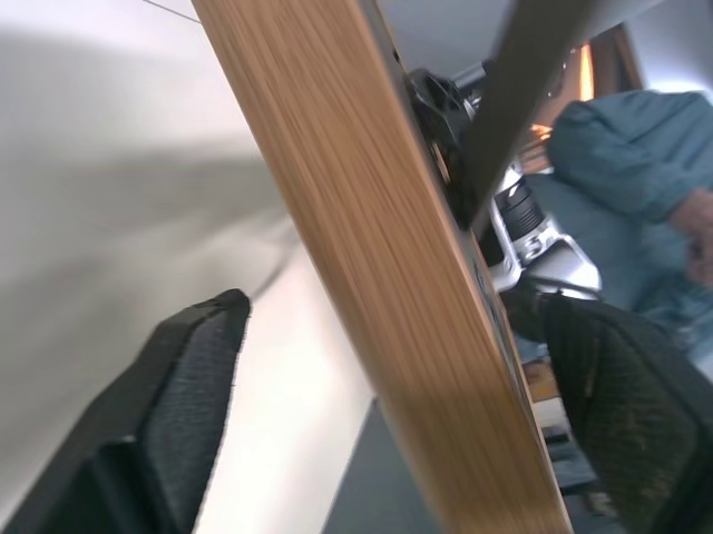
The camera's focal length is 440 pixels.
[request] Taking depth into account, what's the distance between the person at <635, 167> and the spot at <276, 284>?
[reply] Approx. 82.9cm
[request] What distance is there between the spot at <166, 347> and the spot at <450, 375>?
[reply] Approx. 5.0cm
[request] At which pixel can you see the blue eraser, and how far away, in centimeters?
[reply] Blue eraser not found
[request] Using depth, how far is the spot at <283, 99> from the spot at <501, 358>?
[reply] Approx. 6.3cm
